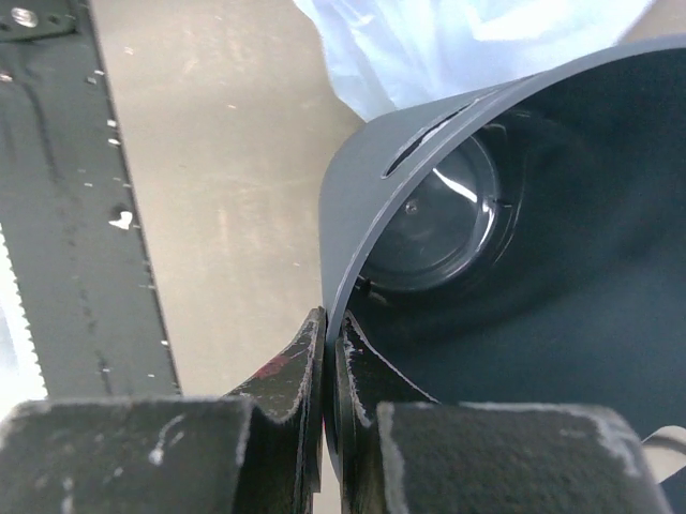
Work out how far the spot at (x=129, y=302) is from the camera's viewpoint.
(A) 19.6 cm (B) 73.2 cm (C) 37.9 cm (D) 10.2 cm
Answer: (C) 37.9 cm
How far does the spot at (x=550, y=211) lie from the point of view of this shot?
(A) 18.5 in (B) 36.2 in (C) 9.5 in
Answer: (C) 9.5 in
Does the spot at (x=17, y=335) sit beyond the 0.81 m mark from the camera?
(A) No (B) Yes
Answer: (A) No
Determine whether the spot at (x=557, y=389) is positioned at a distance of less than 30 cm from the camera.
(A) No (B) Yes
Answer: (B) Yes
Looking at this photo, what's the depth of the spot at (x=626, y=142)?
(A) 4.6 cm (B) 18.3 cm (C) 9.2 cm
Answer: (B) 18.3 cm
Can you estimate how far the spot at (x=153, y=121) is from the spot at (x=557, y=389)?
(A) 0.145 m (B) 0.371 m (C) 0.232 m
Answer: (B) 0.371 m
